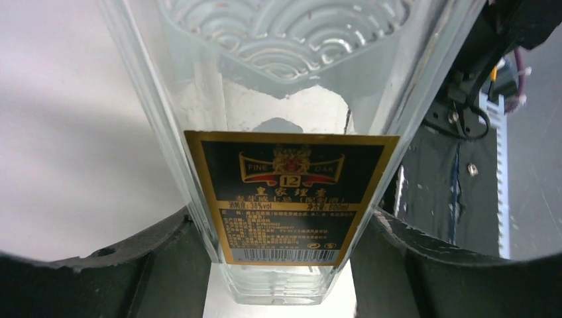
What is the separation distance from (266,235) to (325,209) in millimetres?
23

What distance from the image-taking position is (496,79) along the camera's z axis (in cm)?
33.6

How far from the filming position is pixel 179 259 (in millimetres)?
88

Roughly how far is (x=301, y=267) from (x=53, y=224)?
0.158 m

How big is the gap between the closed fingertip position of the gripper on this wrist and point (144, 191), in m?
0.104

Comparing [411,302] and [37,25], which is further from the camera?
[37,25]

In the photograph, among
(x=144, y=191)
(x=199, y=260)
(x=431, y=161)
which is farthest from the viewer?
(x=431, y=161)

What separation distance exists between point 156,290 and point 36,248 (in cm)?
15.1

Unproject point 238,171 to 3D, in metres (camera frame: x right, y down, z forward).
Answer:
(-0.011, 0.003, 0.066)

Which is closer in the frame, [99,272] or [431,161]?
[99,272]

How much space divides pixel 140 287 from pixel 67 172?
0.531 feet

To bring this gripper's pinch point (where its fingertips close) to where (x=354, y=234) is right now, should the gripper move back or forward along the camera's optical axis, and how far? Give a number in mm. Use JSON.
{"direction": "back", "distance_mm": 56}

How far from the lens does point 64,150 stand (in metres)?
0.186

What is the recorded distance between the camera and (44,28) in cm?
20.4

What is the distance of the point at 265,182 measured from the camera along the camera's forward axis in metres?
0.069

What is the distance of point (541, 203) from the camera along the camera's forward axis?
0.979 feet

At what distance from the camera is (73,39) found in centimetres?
20.8

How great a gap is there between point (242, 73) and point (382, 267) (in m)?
0.073

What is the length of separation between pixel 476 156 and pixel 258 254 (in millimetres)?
279

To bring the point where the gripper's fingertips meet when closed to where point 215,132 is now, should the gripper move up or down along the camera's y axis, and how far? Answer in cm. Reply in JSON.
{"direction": "up", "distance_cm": 2.4}

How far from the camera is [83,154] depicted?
0.189 metres

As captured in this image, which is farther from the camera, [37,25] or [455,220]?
[455,220]

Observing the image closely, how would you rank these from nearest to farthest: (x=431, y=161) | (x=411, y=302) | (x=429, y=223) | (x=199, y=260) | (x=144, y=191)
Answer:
(x=411, y=302) < (x=199, y=260) < (x=144, y=191) < (x=429, y=223) < (x=431, y=161)

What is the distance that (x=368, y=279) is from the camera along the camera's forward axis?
0.104 metres

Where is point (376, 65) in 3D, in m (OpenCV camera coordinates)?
(0.015, -0.016, 0.048)

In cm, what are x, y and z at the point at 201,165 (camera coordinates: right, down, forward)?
(-1.9, 0.1, 6.5)

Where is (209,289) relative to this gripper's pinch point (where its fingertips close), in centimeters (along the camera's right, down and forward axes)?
(-4.9, 6.7, 4.0)
